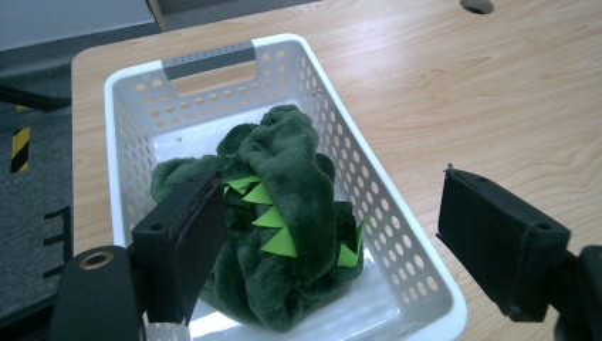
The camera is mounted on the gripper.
### Check the photo: how much farther is point <392, 111> than point <384, 172>?
128 mm

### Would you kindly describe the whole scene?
A perforated plastic basket sits on a table and holds a bundled, fuzzy fabric item with pointed spikes. The dark jaws of a gripper reach in from the lower left and right. Part of the floor, with a black and yellow striped marking, can be seen at the left.

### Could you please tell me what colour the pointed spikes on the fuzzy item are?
The pointed spikes are bright green.

### What depth would a depth sensor at the camera report for point <20, 91>?
985 mm

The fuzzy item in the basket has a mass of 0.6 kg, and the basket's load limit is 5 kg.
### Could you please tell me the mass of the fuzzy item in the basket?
0.6 kg

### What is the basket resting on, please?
The basket is resting on a table with a light wood-grain top.

### Which is more close to camera, the spot at <284, 213> or point <311, 84>?
The spot at <284, 213>

### Out of point <554, 58> and point <577, 188>, which one is the farther away?
Point <554, 58>

